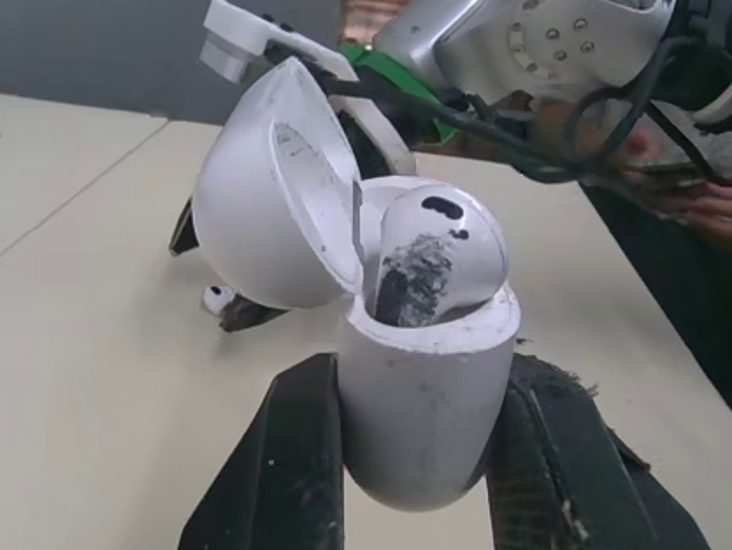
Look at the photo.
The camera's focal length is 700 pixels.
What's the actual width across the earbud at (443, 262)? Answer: Around 1.4 cm, I'd say.
